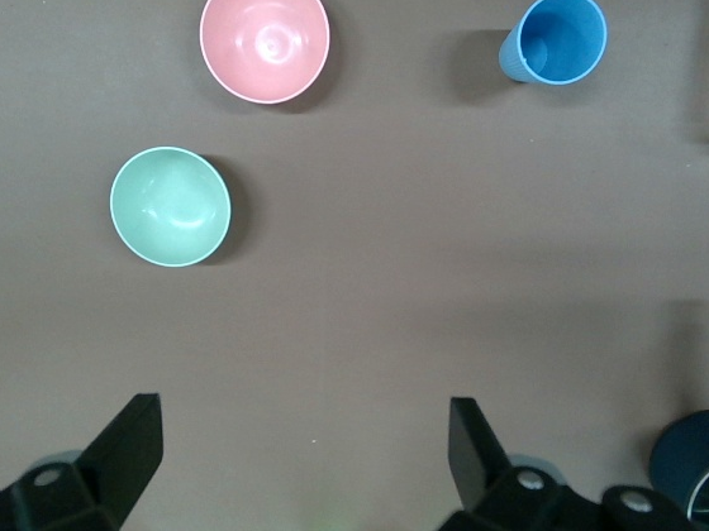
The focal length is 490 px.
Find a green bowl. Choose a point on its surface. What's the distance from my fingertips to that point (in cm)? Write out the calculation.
Where the fingertips would meet: at (310, 407), depth: about 16.4 cm
Green bowl: at (171, 209), depth: about 58.7 cm
Forward = object depth - fingertip depth = 58.7 - 16.4 = 42.3 cm
Right of the fingertips: about -19.4 cm
Down from the fingertips: about -8.4 cm
Distance = sqrt(forward^2 + right^2 + down^2) = sqrt(42.3^2 + (-19.4)^2 + (-8.4)^2) = 47.3 cm
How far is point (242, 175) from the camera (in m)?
0.586
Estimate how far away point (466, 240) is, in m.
0.595
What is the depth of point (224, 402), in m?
0.644
